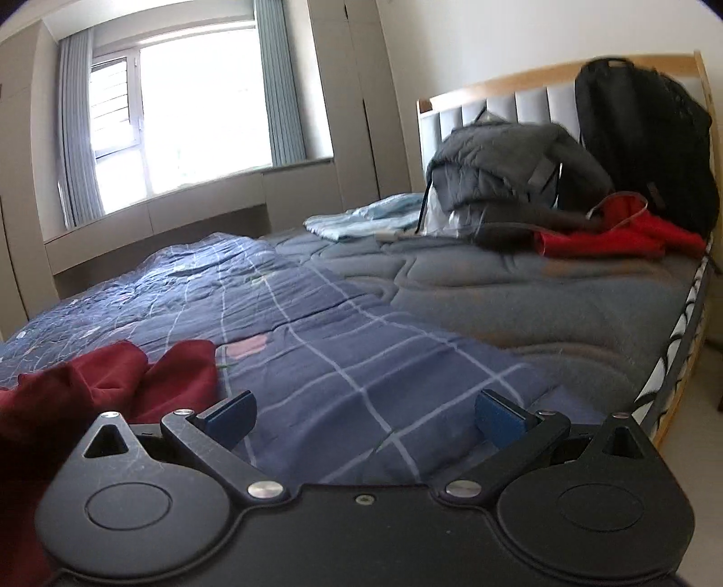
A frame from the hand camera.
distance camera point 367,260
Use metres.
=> Roughly 0.657 m.
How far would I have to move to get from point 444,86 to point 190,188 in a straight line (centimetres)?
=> Roughly 154.8 cm.
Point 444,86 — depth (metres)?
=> Roughly 1.601 m.
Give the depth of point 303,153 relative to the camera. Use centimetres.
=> Roughly 225.6 cm.
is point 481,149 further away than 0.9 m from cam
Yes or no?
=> No.
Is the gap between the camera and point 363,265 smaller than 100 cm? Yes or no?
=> Yes.
